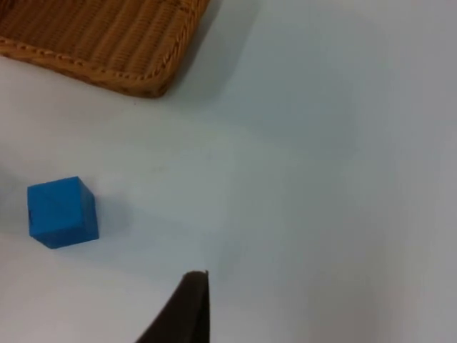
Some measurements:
**open gripper how much for the blue cube at [62, 213], in cm? Format: JSON**
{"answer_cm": 6.7}

**What's the distance from my viewpoint to the blue cube at [62, 213], in cm? Format: JSON**
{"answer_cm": 40.3}

